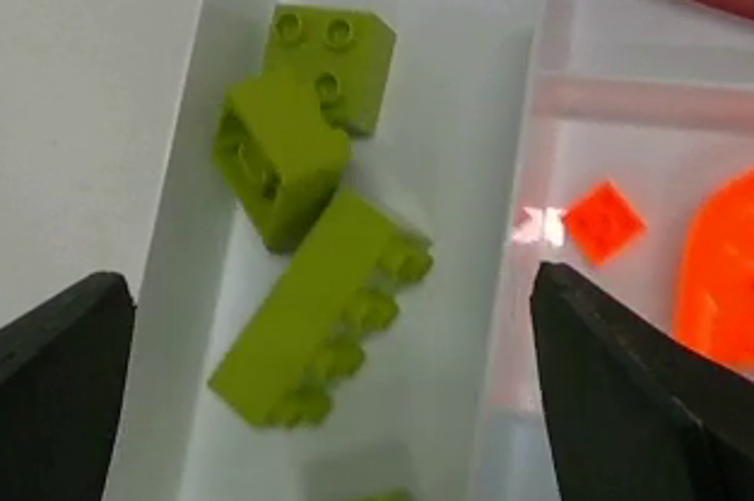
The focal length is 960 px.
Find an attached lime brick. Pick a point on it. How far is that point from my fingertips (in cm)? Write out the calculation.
Where the fingertips would meet: pixel (330, 288), depth ≈ 14.9 cm
Attached lime brick: pixel (297, 350), depth ≈ 23.8 cm
Ahead = object depth - fingertip depth = 23.8 - 14.9 = 8.9 cm
Right of the fingertips ≈ -1.1 cm
Down from the fingertips ≈ 2.7 cm
Distance = sqrt(ahead^2 + right^2 + down^2) = sqrt(8.9^2 + (-1.1)^2 + 2.7^2) = 9.4 cm
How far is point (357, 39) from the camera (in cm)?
26.5
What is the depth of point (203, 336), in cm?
27.6
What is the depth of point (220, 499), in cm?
27.0
